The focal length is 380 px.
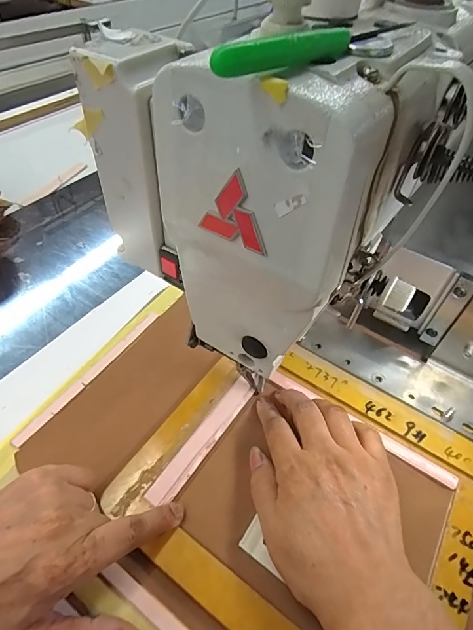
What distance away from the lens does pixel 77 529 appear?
21.7 centimetres

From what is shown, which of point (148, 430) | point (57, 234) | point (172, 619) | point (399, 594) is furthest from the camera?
point (57, 234)

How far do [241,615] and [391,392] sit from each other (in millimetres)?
201

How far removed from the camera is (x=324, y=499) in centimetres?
24.3

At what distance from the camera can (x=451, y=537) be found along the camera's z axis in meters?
0.268

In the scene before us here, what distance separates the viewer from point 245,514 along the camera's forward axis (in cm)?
27.7

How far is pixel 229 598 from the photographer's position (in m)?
0.240

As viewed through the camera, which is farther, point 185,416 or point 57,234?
point 57,234

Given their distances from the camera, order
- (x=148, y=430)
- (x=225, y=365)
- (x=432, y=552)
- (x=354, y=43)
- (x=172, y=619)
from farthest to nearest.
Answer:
(x=225, y=365)
(x=148, y=430)
(x=432, y=552)
(x=172, y=619)
(x=354, y=43)

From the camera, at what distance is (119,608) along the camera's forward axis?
0.781ft

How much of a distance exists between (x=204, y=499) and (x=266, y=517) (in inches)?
2.06

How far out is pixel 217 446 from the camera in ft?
1.007

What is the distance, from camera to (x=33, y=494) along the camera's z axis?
0.226 meters

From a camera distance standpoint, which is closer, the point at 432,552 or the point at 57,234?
the point at 432,552

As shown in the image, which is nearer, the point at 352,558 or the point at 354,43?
the point at 354,43

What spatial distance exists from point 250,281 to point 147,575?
0.676ft

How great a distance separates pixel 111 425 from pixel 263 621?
17.5 centimetres

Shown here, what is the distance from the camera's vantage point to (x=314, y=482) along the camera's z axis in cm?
25.0

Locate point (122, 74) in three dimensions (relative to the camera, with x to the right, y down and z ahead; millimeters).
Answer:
(-51, -107, 170)

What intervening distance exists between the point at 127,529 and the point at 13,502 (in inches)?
2.69

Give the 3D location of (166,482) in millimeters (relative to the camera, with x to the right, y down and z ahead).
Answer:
(-52, 125, 284)

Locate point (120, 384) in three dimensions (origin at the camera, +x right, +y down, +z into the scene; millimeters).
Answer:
(-104, 62, 343)

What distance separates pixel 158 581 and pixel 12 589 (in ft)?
0.288
